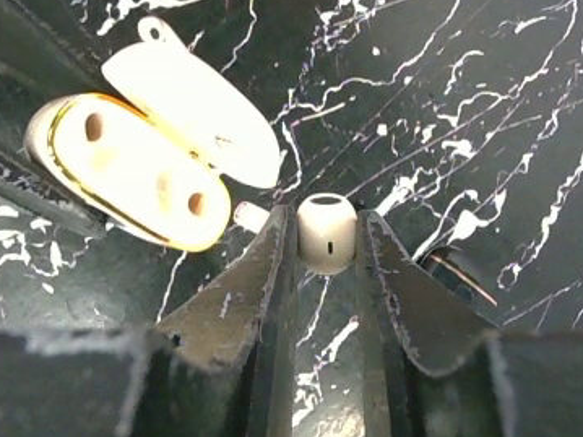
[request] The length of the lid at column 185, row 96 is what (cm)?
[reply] 5.2 cm
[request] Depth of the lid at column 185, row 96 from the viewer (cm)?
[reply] 14.8 cm
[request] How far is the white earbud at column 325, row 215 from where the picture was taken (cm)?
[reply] 14.4 cm
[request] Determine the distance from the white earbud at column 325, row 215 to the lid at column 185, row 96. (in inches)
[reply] 1.7 in
